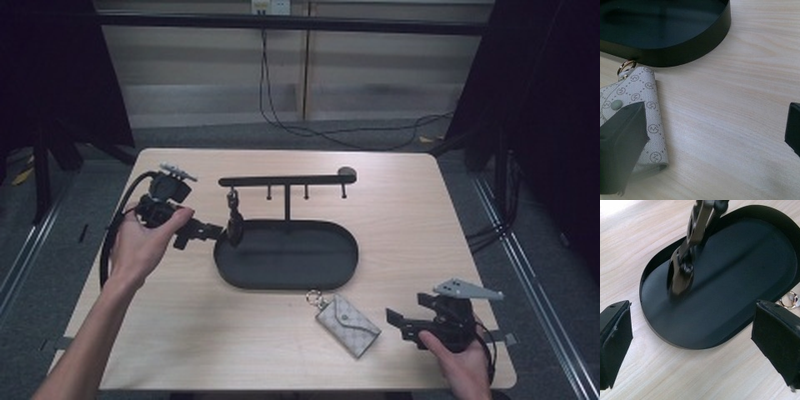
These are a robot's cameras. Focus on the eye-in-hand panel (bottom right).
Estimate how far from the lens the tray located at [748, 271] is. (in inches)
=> 12.2 inches
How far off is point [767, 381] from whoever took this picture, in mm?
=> 261 millimetres
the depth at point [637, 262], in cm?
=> 26.6 centimetres
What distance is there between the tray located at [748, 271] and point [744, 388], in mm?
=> 177 millimetres
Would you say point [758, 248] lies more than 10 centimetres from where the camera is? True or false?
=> true
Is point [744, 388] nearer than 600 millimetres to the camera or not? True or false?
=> true
